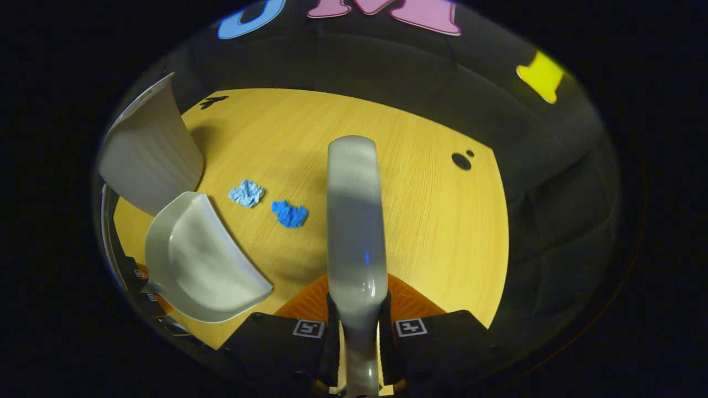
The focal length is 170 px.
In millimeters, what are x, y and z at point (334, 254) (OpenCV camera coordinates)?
(-12, 29, 101)

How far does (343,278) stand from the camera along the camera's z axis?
9.4 centimetres

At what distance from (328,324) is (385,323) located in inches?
1.20

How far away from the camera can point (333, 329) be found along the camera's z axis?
2.51 inches

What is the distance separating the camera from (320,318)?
0.073 metres

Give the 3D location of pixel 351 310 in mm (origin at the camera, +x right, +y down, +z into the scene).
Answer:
(-2, 71, 89)

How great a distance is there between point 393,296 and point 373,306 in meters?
0.018

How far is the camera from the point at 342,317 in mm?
90

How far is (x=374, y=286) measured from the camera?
3.63 inches

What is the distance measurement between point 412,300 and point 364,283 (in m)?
0.038

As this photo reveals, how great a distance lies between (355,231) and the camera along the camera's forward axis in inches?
4.00

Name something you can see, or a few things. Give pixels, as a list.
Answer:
- dark blue ball (290, 214)
- bin (149, 149)
- dustpan (199, 265)
- small grey broom (354, 221)
- wooden desktop (431, 221)
- light blue ball (246, 193)

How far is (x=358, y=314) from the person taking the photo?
8.8 cm

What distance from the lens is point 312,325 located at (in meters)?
0.061
